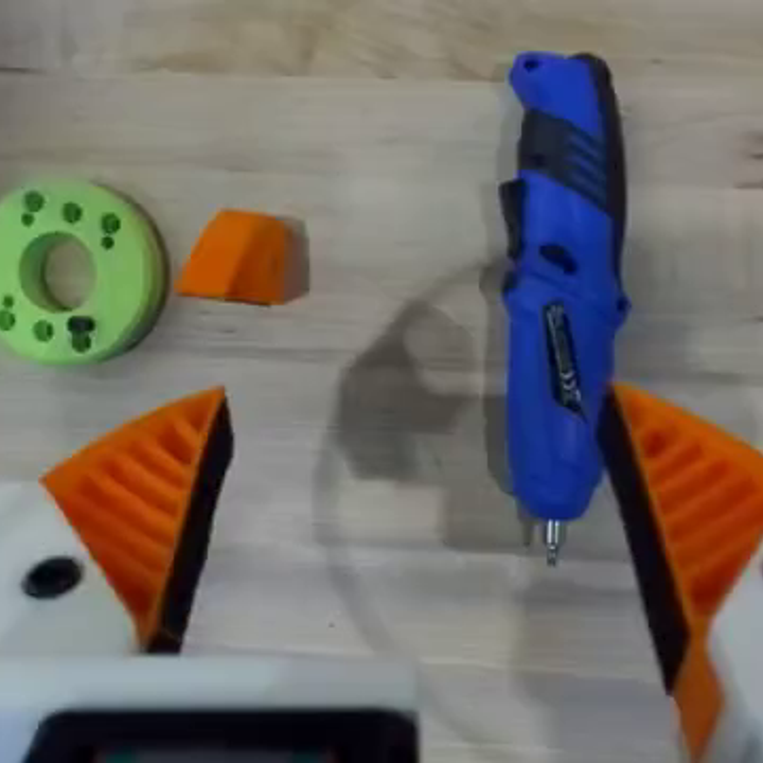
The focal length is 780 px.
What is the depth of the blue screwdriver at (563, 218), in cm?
33.6
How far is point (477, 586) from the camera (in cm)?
38.1
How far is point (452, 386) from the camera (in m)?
0.376
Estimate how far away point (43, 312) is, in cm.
36.6
